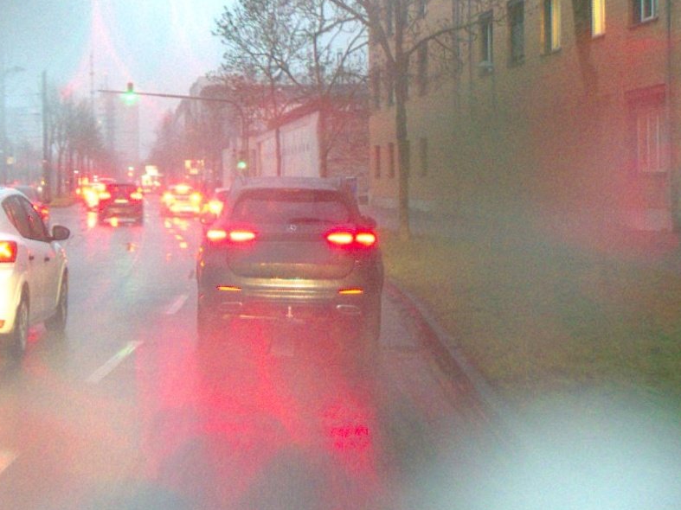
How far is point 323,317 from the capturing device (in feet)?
43.2

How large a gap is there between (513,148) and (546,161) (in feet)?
12.8

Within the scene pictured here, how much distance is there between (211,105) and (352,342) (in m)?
2.50

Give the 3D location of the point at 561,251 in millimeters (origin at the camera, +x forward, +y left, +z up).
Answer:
(23670, -3658, 62)

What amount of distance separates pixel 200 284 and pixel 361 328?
5.11ft

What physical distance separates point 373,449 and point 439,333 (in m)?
1.19

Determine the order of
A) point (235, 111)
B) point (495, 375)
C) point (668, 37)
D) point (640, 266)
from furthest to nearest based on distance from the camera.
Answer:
point (668, 37) > point (640, 266) > point (235, 111) > point (495, 375)

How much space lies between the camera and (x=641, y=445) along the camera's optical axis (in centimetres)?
780

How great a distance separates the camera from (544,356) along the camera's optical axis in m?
11.6

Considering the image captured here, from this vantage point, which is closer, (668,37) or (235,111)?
(235,111)

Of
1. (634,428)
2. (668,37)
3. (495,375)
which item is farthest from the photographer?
(668,37)

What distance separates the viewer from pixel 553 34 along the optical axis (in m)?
42.6

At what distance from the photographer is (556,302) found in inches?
621

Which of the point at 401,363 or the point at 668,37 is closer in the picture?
the point at 401,363

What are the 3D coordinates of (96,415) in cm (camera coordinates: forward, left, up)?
(1125, 197, -124)

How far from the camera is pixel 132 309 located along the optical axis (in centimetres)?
1302

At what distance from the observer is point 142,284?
13052 mm

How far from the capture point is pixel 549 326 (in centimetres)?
1353

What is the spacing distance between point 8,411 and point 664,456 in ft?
18.4

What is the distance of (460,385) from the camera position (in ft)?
42.7

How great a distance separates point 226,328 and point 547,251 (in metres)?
13.2

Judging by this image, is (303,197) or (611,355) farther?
(303,197)

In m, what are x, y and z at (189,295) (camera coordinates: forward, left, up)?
(13.08, 1.42, -0.36)
